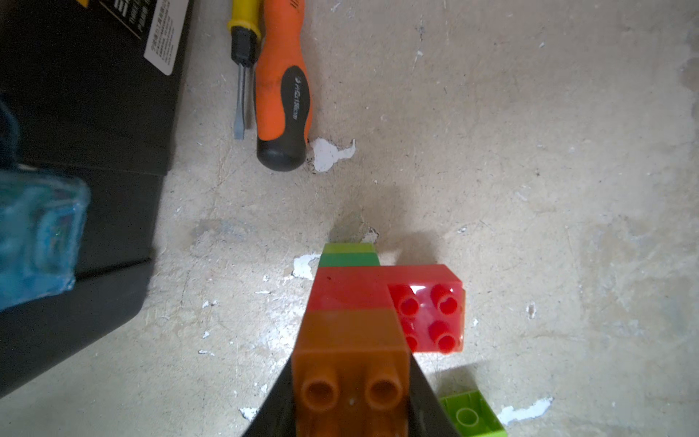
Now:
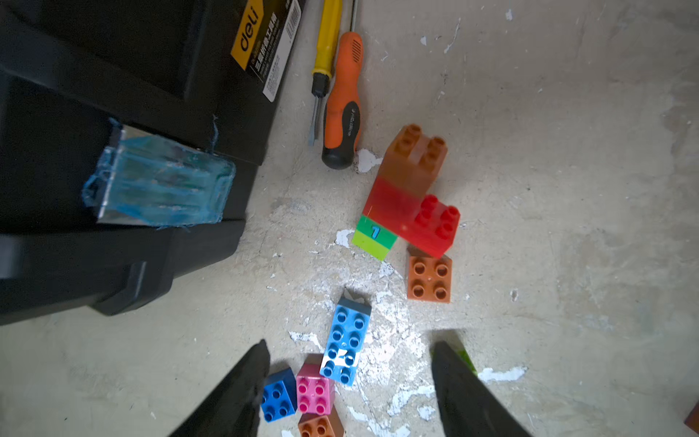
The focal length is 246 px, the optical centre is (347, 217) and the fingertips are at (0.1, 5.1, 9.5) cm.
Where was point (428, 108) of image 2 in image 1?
[403, 75]
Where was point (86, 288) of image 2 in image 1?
out of view
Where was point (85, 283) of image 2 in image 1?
out of view
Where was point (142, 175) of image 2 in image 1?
out of view
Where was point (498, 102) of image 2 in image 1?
[492, 63]
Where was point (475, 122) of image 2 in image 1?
[465, 91]
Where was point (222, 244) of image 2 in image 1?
[109, 310]
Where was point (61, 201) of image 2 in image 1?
out of view
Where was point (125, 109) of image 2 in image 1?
out of view
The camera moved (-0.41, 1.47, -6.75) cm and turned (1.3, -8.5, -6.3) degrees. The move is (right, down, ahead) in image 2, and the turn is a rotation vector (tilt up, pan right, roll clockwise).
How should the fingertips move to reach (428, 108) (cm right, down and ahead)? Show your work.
In image 1: (403, 75)
Lens distortion: small
With the camera's turn undone = (403, 75) rotated by (-1.3, 8.5, 6.3) degrees = (458, 85)
Shift in x = 458 − 428 = 30 px
Pixels from centre = 458 − 347 = 111 px
Depth = (focal length × move right − pixels from centre × move ahead) ÷ shift = (246 × (-0.41) − 111 × (-6.75)) ÷ 30 = (-100.86 − (-749.25)) ÷ 30 = 648.39 ÷ 30 = 21.6 cm
Right of the camera ≈ 7.1 cm
Down from the camera ≈ -8.9 cm
Offset = (right, down, depth) − fingertips = (7.1, -8.9, 21.6) − (0.1, 5.1, 9.5) = (7.0, -14.0, 12.1) cm
Is that point where the fingertips would close? no
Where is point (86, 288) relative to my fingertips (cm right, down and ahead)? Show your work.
In image 1: out of view, so can't triangulate
Depth by eye ≈ 12.4 cm
Right of the camera ≈ -13.2 cm
Down from the camera ≈ 3.3 cm
Offset = (right, down, depth) − fingertips = (-13.2, 3.3, 12.4) − (0.1, 5.1, 9.5) = (-13.3, -1.8, 2.9) cm
Is that point where the fingertips would close? no
